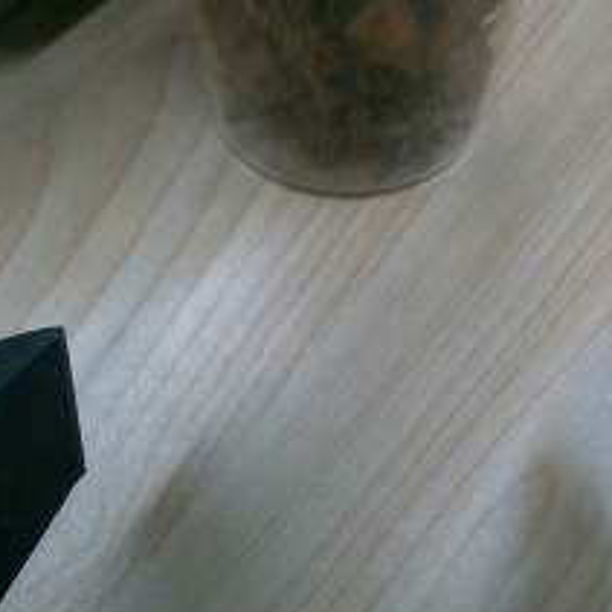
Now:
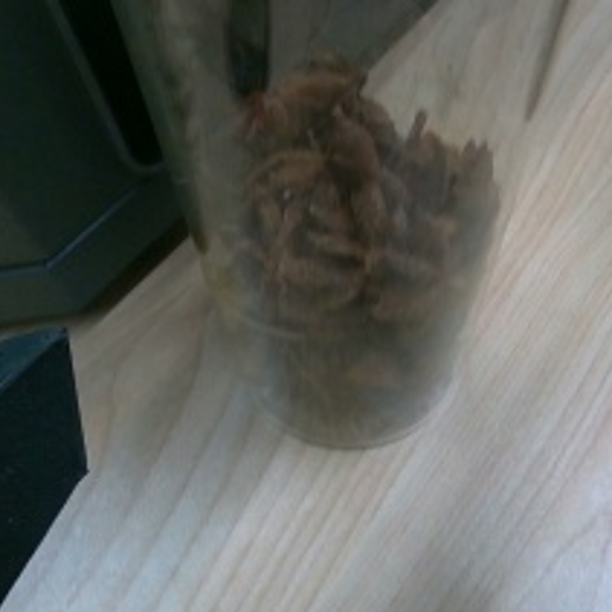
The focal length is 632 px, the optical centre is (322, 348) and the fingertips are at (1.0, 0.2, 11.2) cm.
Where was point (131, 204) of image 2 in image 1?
out of view
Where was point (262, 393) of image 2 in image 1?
[239, 133]
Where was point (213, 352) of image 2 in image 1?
[179, 90]
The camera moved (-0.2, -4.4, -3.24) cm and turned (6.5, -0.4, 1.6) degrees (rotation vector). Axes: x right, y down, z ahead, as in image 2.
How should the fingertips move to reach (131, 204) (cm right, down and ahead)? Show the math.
In image 1: out of view, so can't triangulate
Estimated depth ≈ 16.9 cm
Right of the camera = (x - centre x) · depth / focal length = (131 - 322) · 16.9 / 632 = -5.1 cm
Down from the camera = (y - centre y) · depth / focal length = (204 - 348) · 16.9 / 632 = -3.9 cm
Offset = (right, down, depth) - fingertips = (-5.1, -3.9, 16.9) - (1.0, 0.2, 11.2) = (-6.1, -4.1, 5.7) cm
Between the fingers? no
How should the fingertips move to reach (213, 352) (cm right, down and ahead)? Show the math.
In image 1: (179, 90)
Lens distortion: small
With the camera's turn undone = (179, 90) rotated by (-6.5, 0.4, -1.6) degrees = (183, 174)
Parallax in y = 174 - 352 = -178 px
Pixels from centre = 174 - 348 = -174 px
Depth = (focal length · move down - pixels from centre · move ahead) / parallax = (632 · (-4.4) - (-174) · (-3.24)) / (-178) = (-2780.8 - 563.76) / (-178) = -3344.56 / (-178) = 18.8 cm
Right of the camera = (x - centre x) · depth / focal length = (213 - 322) · 18.8 / 632 = -3.2 cm
Down from the camera = (y - centre y) · depth / focal length = (352 - 348) · 18.8 / 632 = 0.1 cm
Offset = (right, down, depth) - fingertips = (-3.2, 0.1, 18.8) - (1.0, 0.2, 11.2) = (-4.2, -0.1, 7.6) cm
Between the fingers? no
